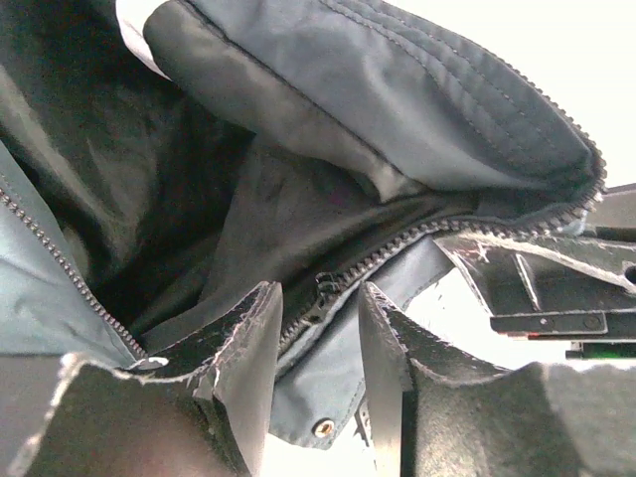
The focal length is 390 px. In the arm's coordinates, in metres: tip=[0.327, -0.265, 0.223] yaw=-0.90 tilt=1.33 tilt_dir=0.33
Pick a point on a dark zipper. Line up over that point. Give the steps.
Dark zipper: at (131, 343)
Where the gripper would land: (318, 289)
Offset right in the image ≈ -0.014 m
Offset up in the image ≈ -0.019 m
Image right, in the arm's axes = (cos(yaw), sin(yaw)) = (cos(-0.90), sin(-0.90)) = (0.622, -0.783)
Image up, in the arm's axes = (-sin(yaw), cos(yaw)) = (0.783, 0.622)
Move = offset right × image right + offset up × image up = -0.014 × (0.622, -0.783) + (-0.019) × (0.783, 0.622) = (-0.024, -0.001) m
Target = tip + move = (0.327, -0.265) + (-0.024, -0.001) = (0.303, -0.266) m
Length of the move = √((-0.024)² + (-0.001)²) = 0.024 m
Lined up already (within 0.02 m)? 0.024 ≥ 0.02, so no
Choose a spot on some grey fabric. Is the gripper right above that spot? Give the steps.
Grey fabric: at (47, 318)
Where the gripper would land: (318, 289)
Offset right in the image ≈ -0.043 m
Offset up in the image ≈ -0.008 m
Image right, in the arm's axes = (cos(yaw), sin(yaw)) = (cos(-0.90), sin(-0.90)) = (0.622, -0.783)
Image up, in the arm's axes = (-sin(yaw), cos(yaw)) = (0.783, 0.622)
Move = offset right × image right + offset up × image up = -0.043 × (0.622, -0.783) + (-0.008) × (0.783, 0.622) = (-0.033, 0.029) m
Target = tip + move = (0.327, -0.265) + (-0.033, 0.029) = (0.294, -0.236) m
Length of the move = √((-0.033)² + 0.029²) = 0.044 m
Lined up (within 0.02 m)? 0.044 ≥ 0.02, so no
